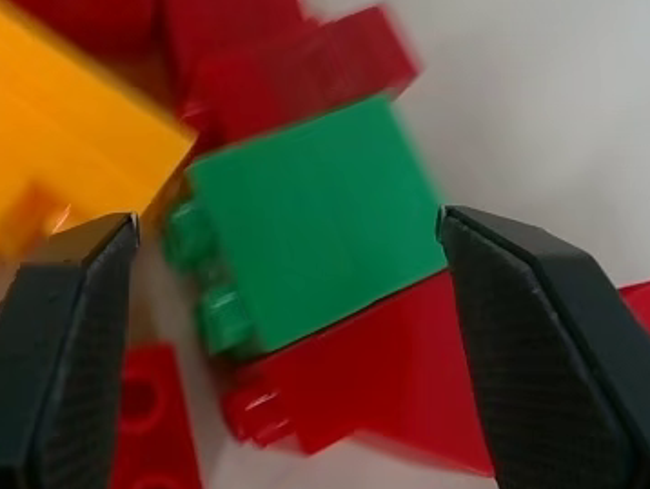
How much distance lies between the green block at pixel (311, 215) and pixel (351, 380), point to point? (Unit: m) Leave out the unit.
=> 0.026
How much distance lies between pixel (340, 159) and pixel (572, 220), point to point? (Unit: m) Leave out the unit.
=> 0.068
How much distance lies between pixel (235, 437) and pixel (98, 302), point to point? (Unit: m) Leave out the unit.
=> 0.052
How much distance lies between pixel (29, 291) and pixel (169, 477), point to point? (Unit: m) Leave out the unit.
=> 0.045
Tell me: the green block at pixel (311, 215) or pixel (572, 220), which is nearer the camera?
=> green block at pixel (311, 215)
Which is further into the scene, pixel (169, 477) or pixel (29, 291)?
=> pixel (169, 477)
